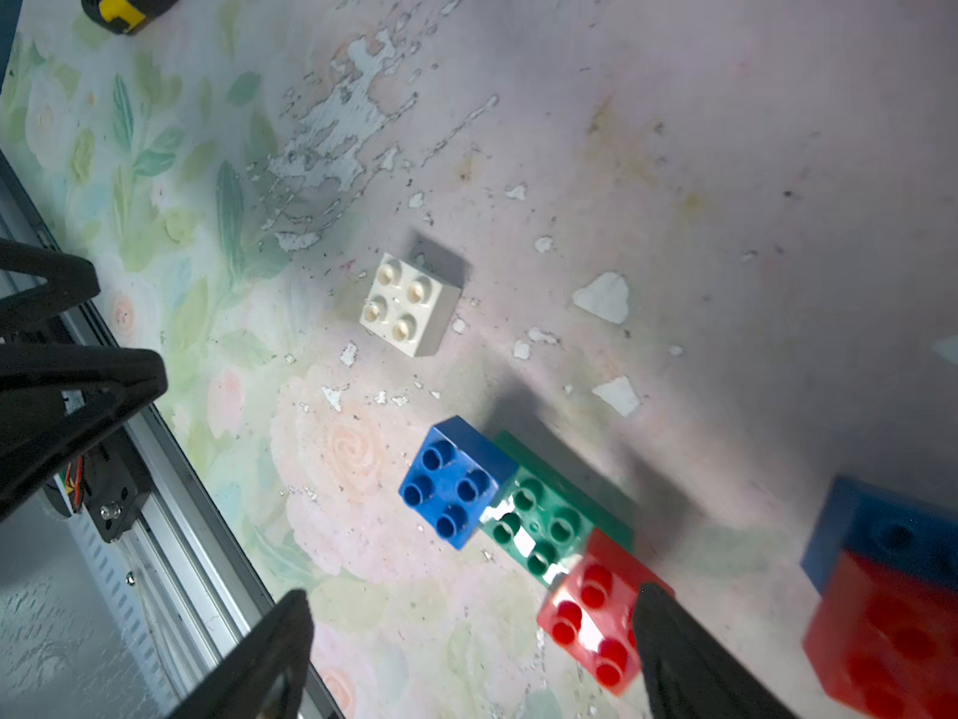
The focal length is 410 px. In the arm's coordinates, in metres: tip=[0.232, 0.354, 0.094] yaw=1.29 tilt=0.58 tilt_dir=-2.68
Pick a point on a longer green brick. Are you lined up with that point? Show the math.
Longer green brick: pixel (546, 523)
Spot straight below the gripper: (527, 510)
Error right in the image ≈ 0.007 m
Error up in the image ≈ -0.004 m
Image right, in the arm's axes = (cos(yaw), sin(yaw)) = (cos(1.29), sin(1.29)) = (0.277, 0.961)
Image up, in the arm's axes = (-sin(yaw), cos(yaw)) = (-0.961, 0.277)
Move = error right × image right + error up × image up = 0.007 × (0.277, 0.961) + (-0.004) × (-0.961, 0.277) = (0.006, 0.006) m
Goal = tip + move = (0.232, 0.354) + (0.006, 0.006) = (0.238, 0.360) m
Length of the move = √(0.006² + 0.006²) = 0.008 m
Lined up (within 0.02 m)? 0.008 < 0.02, so yes
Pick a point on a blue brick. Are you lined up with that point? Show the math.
Blue brick: pixel (452, 480)
Spot straight below the gripper: (527, 510)
Error right in the image ≈ -0.024 m
Error up in the image ≈ 0.011 m
Image right, in the arm's axes = (cos(yaw), sin(yaw)) = (cos(1.29), sin(1.29)) = (0.277, 0.961)
Image up, in the arm's axes = (-sin(yaw), cos(yaw)) = (-0.961, 0.277)
Move = error right × image right + error up × image up = -0.024 × (0.277, 0.961) + 0.011 × (-0.961, 0.277) = (-0.017, -0.020) m
Goal = tip + move = (0.232, 0.354) + (-0.017, -0.020) = (0.215, 0.334) m
Length of the move = √((-0.017)² + (-0.020)²) = 0.026 m
Lined up (within 0.02 m)? 0.026 ≥ 0.02, so no
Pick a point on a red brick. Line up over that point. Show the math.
Red brick: pixel (591, 622)
Spot straight below the gripper: (527, 510)
Error right in the image ≈ 0.025 m
Error up in the image ≈ -0.025 m
Image right, in the arm's axes = (cos(yaw), sin(yaw)) = (cos(1.29), sin(1.29)) = (0.277, 0.961)
Image up, in the arm's axes = (-sin(yaw), cos(yaw)) = (-0.961, 0.277)
Move = error right × image right + error up × image up = 0.025 × (0.277, 0.961) + (-0.025) × (-0.961, 0.277) = (0.031, 0.017) m
Goal = tip + move = (0.232, 0.354) + (0.031, 0.017) = (0.263, 0.371) m
Length of the move = √(0.031² + 0.017²) = 0.035 m
Lined up before moving (within 0.02 m)? 0.035 ≥ 0.02, so no
